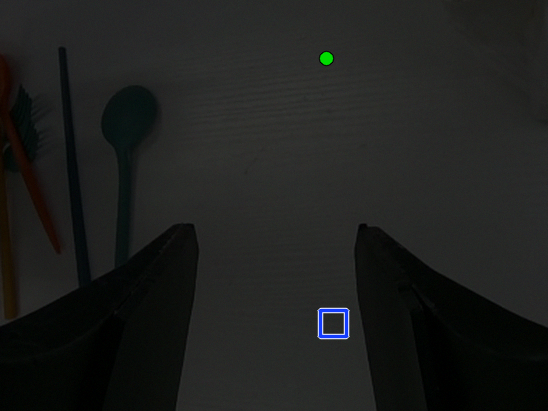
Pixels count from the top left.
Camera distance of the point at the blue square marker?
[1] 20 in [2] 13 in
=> 2
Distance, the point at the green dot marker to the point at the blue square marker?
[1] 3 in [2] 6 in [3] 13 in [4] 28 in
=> 2
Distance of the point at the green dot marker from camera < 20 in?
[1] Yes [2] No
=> 1
